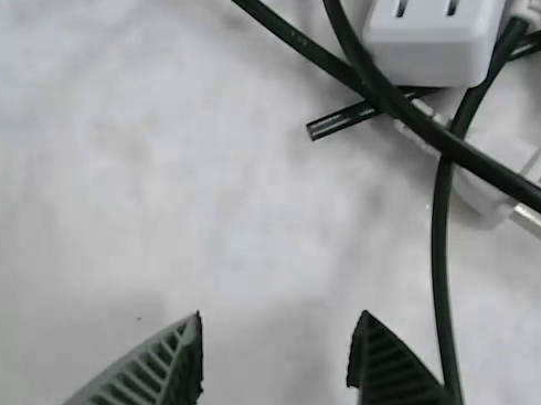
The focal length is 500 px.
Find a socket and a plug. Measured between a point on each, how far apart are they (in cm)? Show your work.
Socket: pixel (430, 23), depth ≈ 12.0 cm
Plug: pixel (480, 196), depth ≈ 12.2 cm
Offset in the image plane ≈ 4.3 cm
Depth offset = 12.2 - 12.0 = 0.2 cm
Straight-line distance = √(offset in the image plane² + depth offset²) = √(4.3² + 0.2²) = 4.3 cm
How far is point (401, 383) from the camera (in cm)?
10.0
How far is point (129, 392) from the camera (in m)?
0.097
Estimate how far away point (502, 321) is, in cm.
12.1
